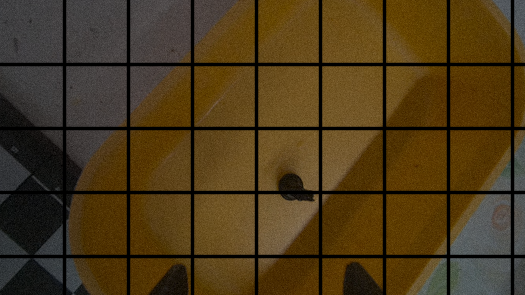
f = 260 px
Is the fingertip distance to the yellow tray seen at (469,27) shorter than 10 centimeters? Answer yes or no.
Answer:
no
